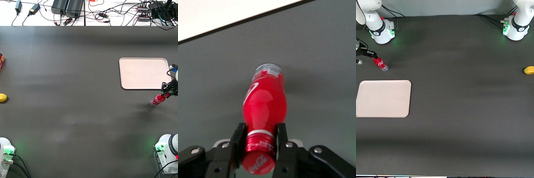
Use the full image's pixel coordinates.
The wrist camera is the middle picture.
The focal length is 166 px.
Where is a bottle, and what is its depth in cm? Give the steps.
Pixel: (263, 105)
Endpoints: (244, 119), (284, 119)
Apparent size = 284 - 244 = 40 px
Real size ≈ 3.9 cm
Depth = focal length × real size / apparent size = 166 × 3.9 / 40 = 16.2 cm
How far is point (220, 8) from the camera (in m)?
0.259
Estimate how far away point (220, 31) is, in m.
0.273
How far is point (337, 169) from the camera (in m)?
0.083
